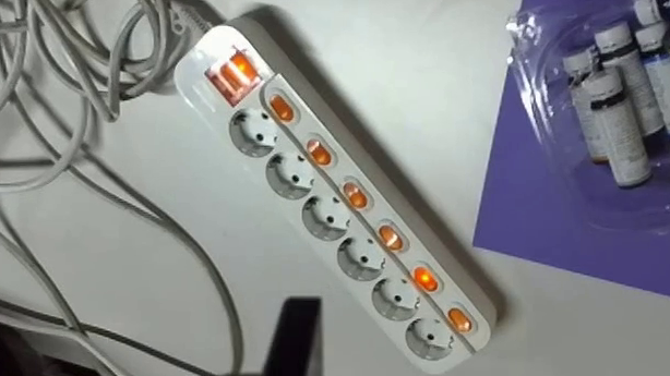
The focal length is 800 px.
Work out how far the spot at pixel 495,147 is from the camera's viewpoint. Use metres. 0.588m
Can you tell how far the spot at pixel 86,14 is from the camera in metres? 0.667m
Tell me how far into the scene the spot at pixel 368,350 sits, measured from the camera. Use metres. 0.694m
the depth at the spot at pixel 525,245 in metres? 0.607m
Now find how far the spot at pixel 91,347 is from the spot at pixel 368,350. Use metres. 0.286m
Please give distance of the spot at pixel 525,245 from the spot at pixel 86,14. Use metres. 0.394m
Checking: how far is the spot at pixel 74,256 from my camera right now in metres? 0.767m
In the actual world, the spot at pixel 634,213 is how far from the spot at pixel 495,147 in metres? 0.111m
